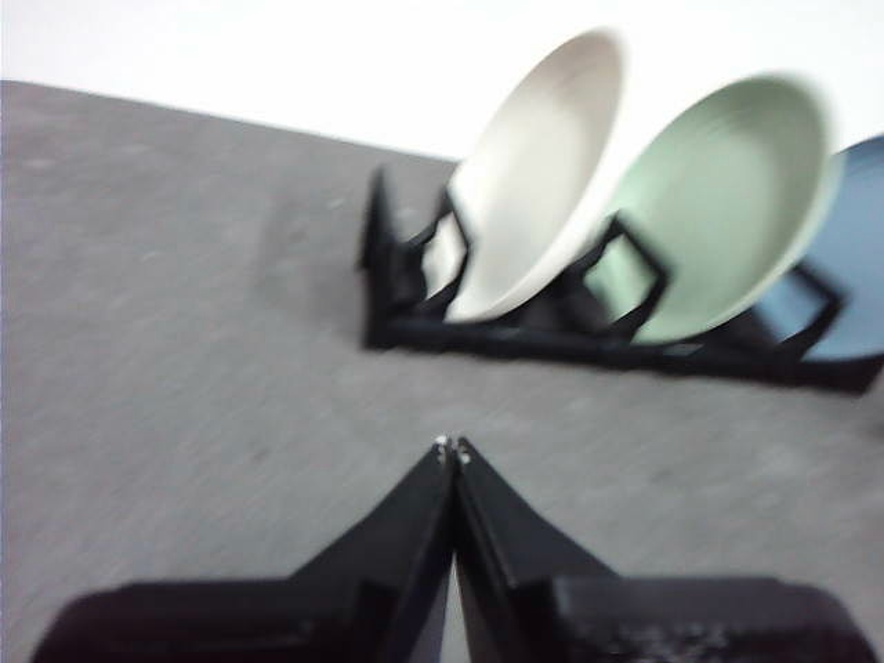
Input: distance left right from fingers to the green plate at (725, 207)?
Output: 0.197 meters right
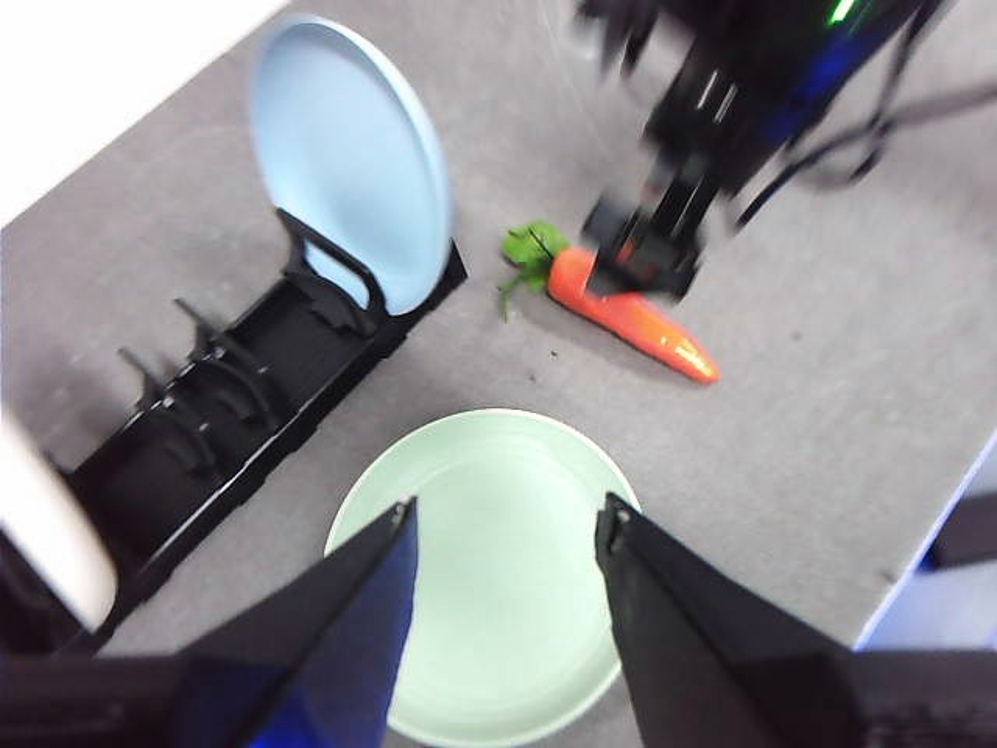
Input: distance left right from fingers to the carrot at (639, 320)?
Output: 0.088 meters right
